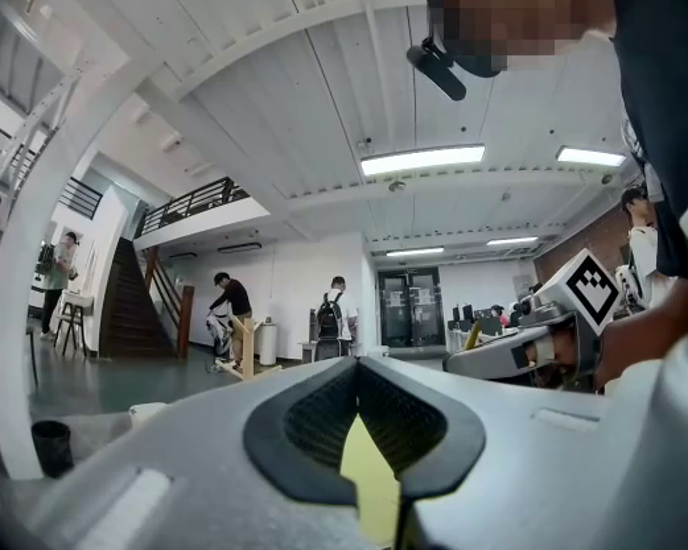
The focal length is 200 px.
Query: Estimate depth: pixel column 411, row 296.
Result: 17.9 feet
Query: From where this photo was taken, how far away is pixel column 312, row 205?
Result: 9.7 feet
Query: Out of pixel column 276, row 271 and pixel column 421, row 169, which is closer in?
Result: pixel column 421, row 169
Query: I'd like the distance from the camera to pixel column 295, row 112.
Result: 5.4 feet
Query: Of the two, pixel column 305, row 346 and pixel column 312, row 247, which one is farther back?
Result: pixel column 312, row 247
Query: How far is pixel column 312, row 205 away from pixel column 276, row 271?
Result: 6.8 feet
